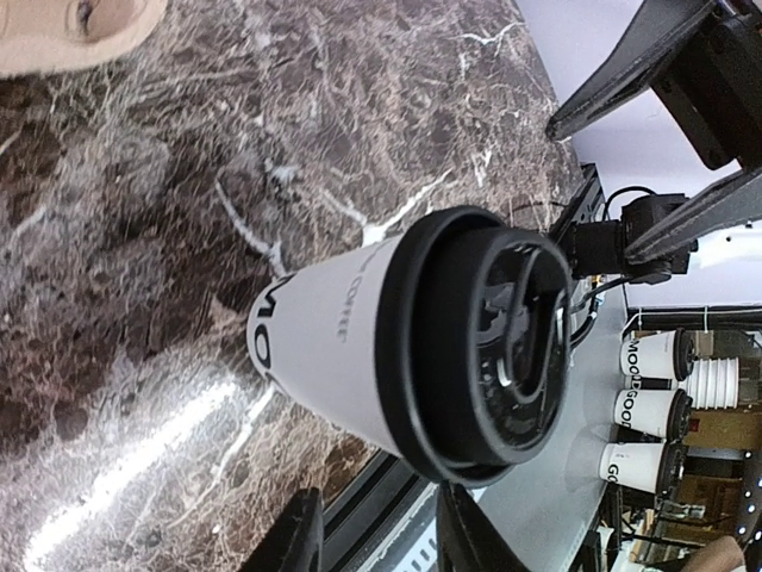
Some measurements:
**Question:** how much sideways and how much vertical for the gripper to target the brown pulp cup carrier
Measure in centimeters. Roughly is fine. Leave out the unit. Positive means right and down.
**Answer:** (-11, -14)

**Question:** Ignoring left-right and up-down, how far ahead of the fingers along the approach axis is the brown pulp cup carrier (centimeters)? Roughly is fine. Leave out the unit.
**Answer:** 9

